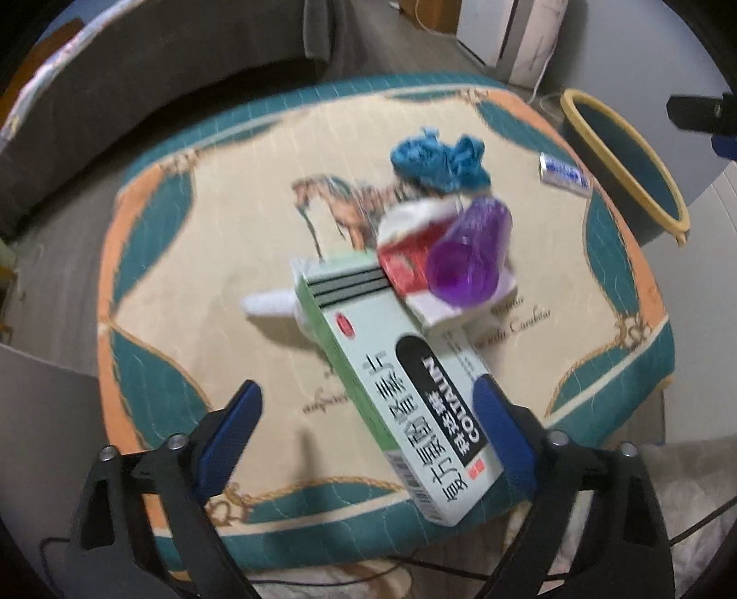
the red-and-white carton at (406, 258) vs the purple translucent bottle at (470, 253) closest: The purple translucent bottle
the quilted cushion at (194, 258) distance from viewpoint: 182 millimetres
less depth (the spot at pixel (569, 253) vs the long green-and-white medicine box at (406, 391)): The long green-and-white medicine box at (406, 391)
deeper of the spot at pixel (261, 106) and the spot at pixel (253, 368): The spot at pixel (261, 106)
